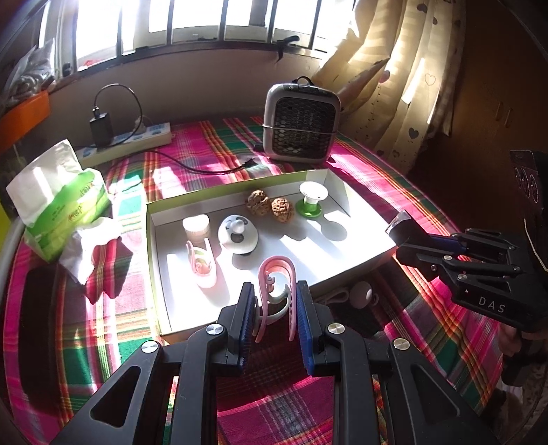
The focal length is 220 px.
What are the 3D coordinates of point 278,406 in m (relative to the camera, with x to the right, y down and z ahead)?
(0.003, 0.136, 0.117)

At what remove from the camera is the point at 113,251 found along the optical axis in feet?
0.64

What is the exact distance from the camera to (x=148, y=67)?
37.5cm

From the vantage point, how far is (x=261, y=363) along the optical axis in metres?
0.14

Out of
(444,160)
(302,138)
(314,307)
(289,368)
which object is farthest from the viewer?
(444,160)

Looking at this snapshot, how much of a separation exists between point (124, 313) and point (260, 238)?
0.16 m

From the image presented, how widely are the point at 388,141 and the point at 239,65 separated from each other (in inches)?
25.97

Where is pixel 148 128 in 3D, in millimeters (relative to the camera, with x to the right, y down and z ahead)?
(-277, -213, 390)

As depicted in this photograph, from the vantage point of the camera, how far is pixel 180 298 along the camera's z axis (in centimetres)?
16.9

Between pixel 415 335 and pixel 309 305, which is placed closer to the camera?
pixel 309 305

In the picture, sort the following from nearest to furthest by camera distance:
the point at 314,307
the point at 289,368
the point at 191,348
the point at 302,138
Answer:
the point at 191,348, the point at 314,307, the point at 289,368, the point at 302,138

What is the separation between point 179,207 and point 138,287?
99mm

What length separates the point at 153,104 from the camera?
1.459 feet

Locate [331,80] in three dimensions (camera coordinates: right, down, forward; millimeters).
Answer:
(170, -431, 532)

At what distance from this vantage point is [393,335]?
0.16 metres

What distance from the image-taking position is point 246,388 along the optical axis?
4.96 inches

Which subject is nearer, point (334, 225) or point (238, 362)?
point (238, 362)

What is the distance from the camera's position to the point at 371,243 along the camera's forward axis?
24.3 cm

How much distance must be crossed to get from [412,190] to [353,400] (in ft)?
1.41

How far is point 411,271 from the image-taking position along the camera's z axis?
224 mm

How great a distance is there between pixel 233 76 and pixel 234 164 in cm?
34.8

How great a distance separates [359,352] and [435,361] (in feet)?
0.61

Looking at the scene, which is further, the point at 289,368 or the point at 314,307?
the point at 289,368
